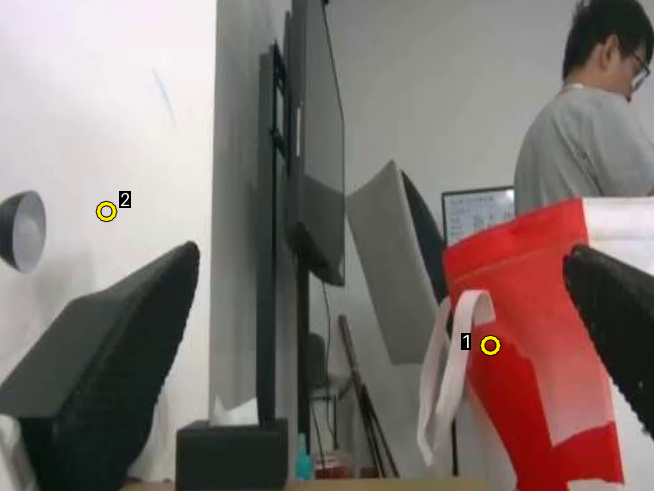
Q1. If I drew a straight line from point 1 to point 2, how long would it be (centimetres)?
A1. 96.5

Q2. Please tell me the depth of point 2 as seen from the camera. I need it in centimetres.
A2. 104.4

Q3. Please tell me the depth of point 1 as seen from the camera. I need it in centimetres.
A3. 33.6

